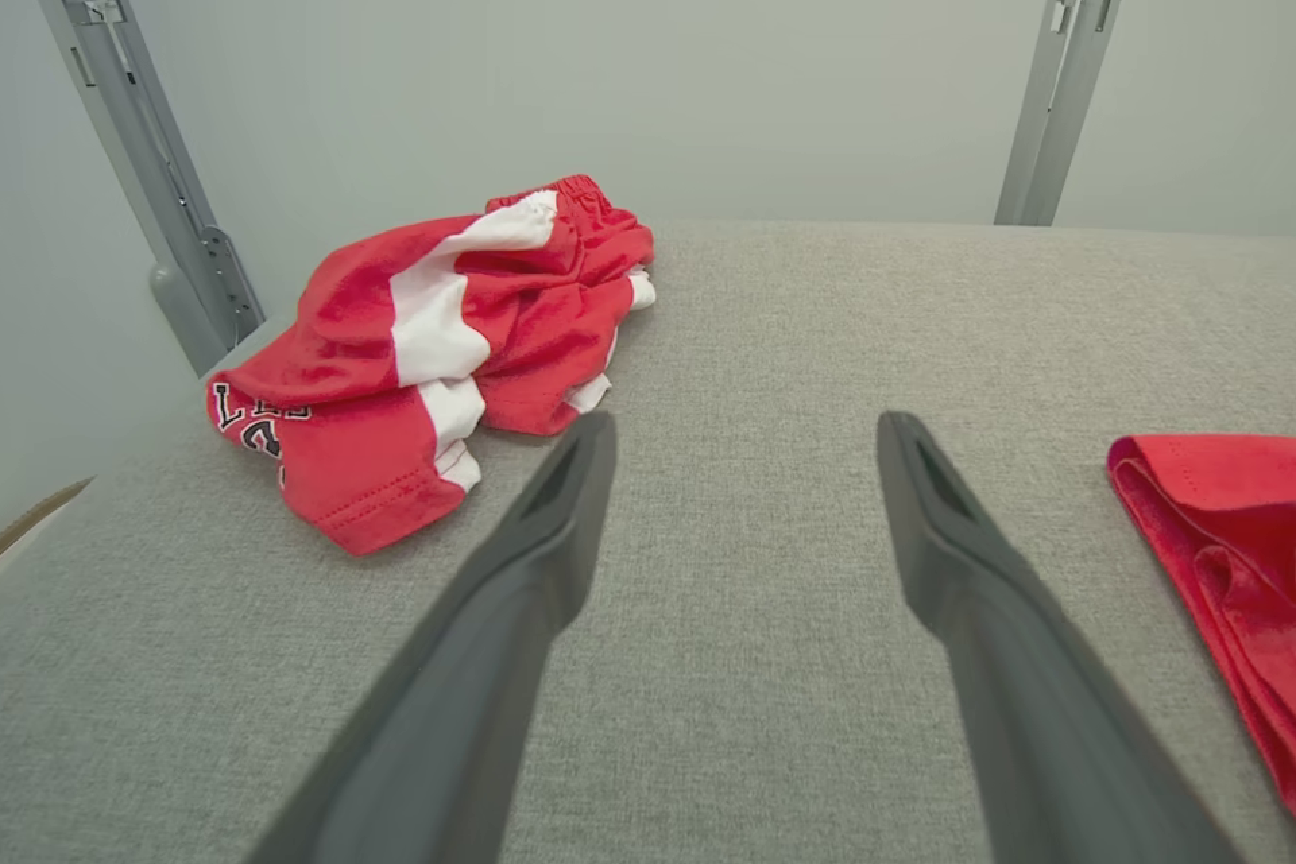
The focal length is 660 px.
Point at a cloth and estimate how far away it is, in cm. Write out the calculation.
Position in the image: (461, 312)
Edges: (366, 238), (505, 429)
Size in the image = sqrt((505 - 366)^2 + (429 - 238)^2) = 236 px
Actual size: about 9.8 cm
Distance from the camera = focal length * actual size / size in the image = 660 * 9.8 / 236 = 27.4 cm
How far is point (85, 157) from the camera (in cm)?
60.1
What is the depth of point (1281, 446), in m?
0.24
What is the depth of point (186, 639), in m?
0.21
